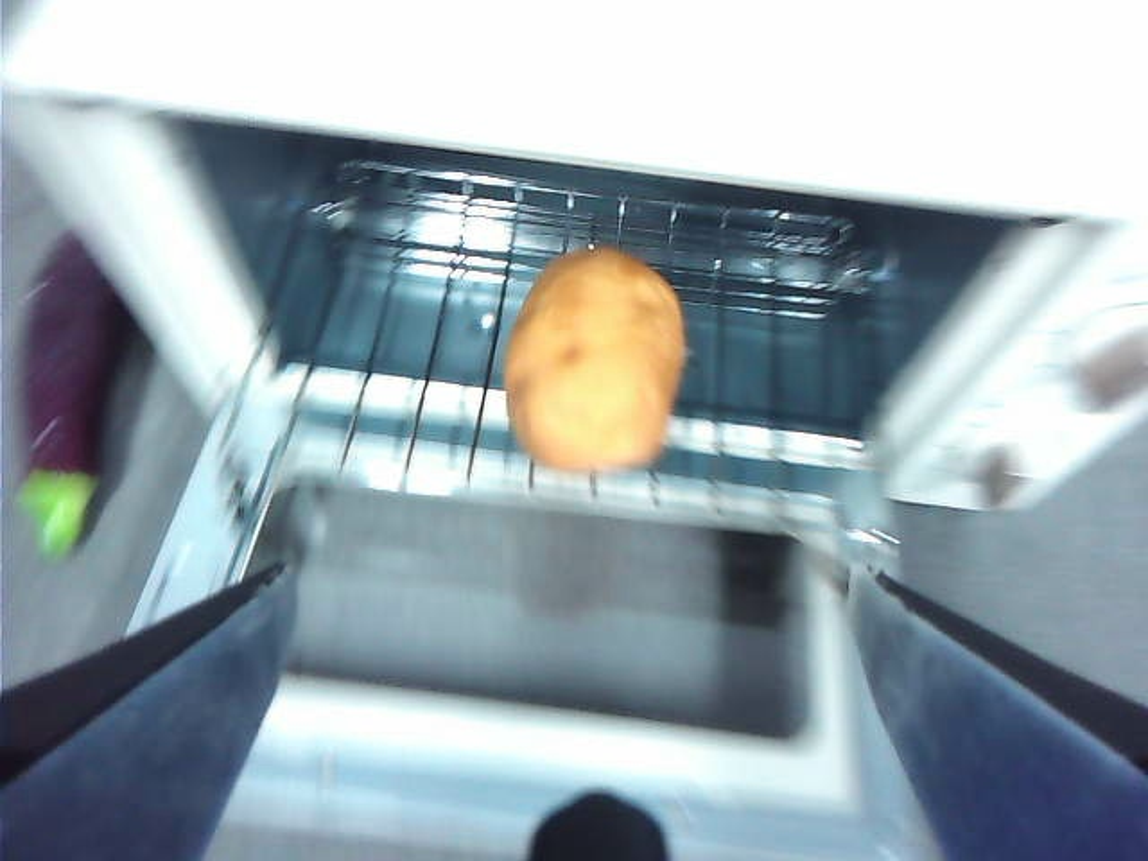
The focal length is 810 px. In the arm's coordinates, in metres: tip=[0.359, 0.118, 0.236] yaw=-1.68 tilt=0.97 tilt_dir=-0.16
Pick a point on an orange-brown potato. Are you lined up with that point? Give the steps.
Orange-brown potato: pixel (592, 357)
Going straight down, the gripper lands at: (532, 808)
Offset right in the picture ≈ 0.008 m
Offset up in the picture ≈ 0.110 m
Picture right, in the arm's axes = (cos(yaw), sin(yaw)) = (cos(-1.68), sin(-1.68)) = (-0.109, -0.994)
Picture up, in the arm's axes = (-sin(yaw), cos(yaw)) = (0.994, -0.109)
Move = offset right × picture right + offset up × picture up = 0.008 × (-0.109, -0.994) + 0.110 × (0.994, -0.109) = (0.108, -0.020) m
New position = tip + move = (0.359, 0.118) + (0.108, -0.020) = (0.467, 0.098) m
Length of the move = √(0.108² + (-0.020)²) = 0.110 m
Lined up (within 0.02 m)? 0.110 ≥ 0.02, so no
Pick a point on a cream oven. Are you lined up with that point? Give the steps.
Cream oven: pixel (539, 74)
Going straight down, the gripper lands at: (532, 808)
Offset right in the picture ≈ -0.014 m
Offset up in the picture ≈ 0.148 m
Picture right, in the arm's axes = (cos(yaw), sin(yaw)) = (cos(-1.68), sin(-1.68)) = (-0.109, -0.994)
Picture up, in the arm's axes = (-sin(yaw), cos(yaw)) = (0.994, -0.109)
Move = offset right × picture right + offset up × picture up = -0.014 × (-0.109, -0.994) + 0.148 × (0.994, -0.109) = (0.149, -0.002) m
New position = tip + move = (0.359, 0.118) + (0.149, -0.002) = (0.508, 0.116) m
Length of the move = √(0.149² + (-0.002)²) = 0.149 m
Lined up (within 0.02 m)? 0.149 ≥ 0.02, so no
